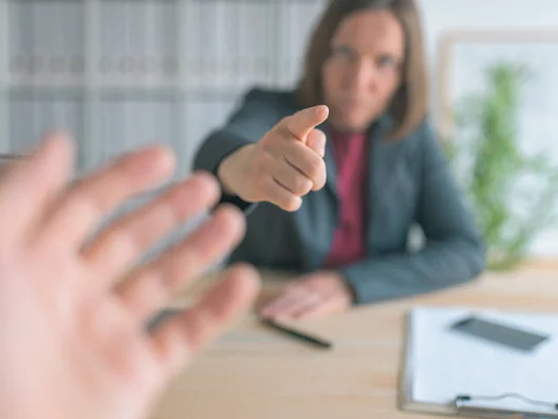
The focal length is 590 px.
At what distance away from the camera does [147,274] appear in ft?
1.20

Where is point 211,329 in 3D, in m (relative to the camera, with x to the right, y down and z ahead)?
(-0.04, 0.07, 0.36)

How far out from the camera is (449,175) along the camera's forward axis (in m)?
1.34

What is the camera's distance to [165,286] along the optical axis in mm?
367

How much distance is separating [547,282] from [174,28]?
5.56 feet

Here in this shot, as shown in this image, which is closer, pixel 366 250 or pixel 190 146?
pixel 366 250

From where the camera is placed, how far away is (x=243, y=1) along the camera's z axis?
7.44 feet

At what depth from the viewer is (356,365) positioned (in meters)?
0.72

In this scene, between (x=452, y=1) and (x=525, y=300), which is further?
(x=452, y=1)

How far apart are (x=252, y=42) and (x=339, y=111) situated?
117 cm

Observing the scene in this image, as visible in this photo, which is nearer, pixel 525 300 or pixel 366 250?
pixel 525 300

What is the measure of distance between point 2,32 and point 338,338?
2.05 meters

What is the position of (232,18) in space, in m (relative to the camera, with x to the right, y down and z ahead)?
(-0.18, -0.73, 2.28)

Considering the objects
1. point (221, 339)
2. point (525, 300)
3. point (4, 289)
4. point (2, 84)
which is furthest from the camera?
point (2, 84)

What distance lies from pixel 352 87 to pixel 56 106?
5.15ft

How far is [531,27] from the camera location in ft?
7.89

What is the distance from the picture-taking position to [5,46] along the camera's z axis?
2.31 m

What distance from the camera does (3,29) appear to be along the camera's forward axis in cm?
229

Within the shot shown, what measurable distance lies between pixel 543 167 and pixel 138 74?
5.22 ft

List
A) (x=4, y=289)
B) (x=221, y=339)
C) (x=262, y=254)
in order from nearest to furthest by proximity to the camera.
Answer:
(x=4, y=289) < (x=221, y=339) < (x=262, y=254)

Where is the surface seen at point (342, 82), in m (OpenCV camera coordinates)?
(0.13, -0.26, 1.19)

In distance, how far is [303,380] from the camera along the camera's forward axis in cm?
67

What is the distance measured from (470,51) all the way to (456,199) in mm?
1362
